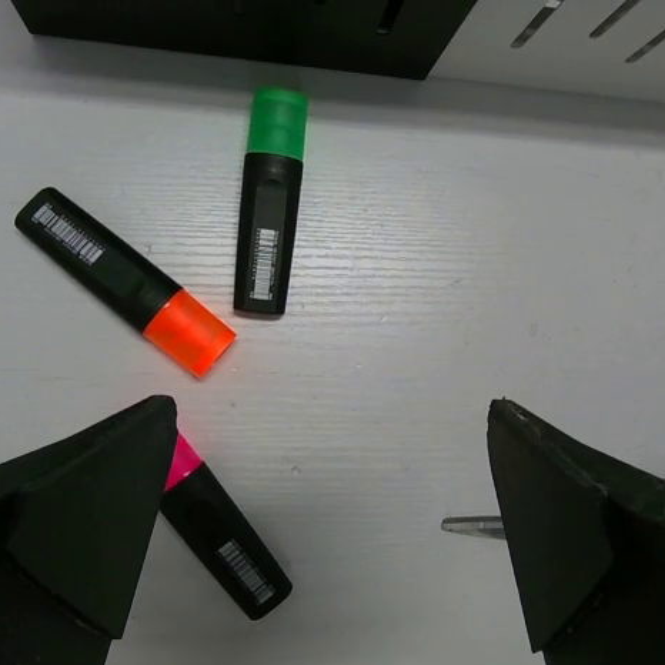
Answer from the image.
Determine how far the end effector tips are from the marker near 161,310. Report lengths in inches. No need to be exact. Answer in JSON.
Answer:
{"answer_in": 5}
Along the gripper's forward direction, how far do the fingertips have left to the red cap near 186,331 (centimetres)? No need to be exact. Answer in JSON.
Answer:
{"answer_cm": 8}
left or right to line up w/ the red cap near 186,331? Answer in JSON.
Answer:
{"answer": "left"}
